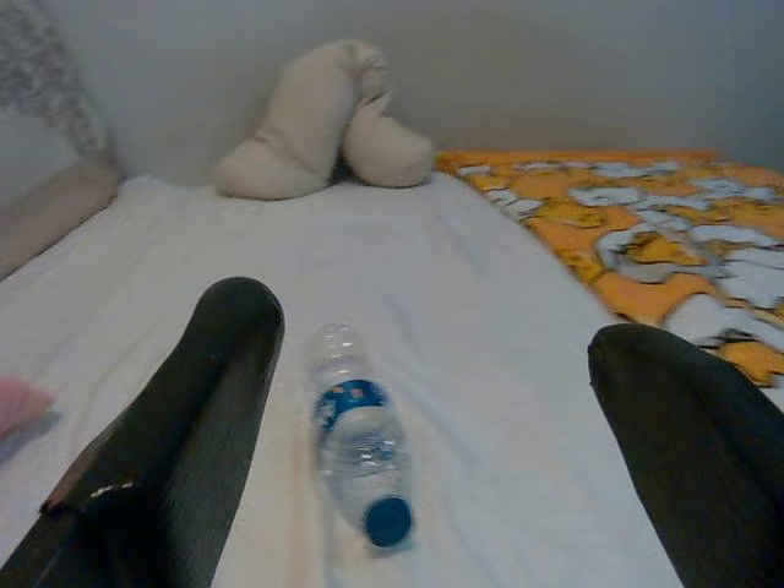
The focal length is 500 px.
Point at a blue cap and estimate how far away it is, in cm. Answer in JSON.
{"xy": [387, 520], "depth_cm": 30.4}
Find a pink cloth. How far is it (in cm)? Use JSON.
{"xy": [22, 403], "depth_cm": 38.2}
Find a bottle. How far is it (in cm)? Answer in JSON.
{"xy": [360, 444], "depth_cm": 34.0}
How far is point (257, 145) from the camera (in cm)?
101.7
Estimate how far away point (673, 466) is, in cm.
7.7
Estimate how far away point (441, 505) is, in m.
0.341
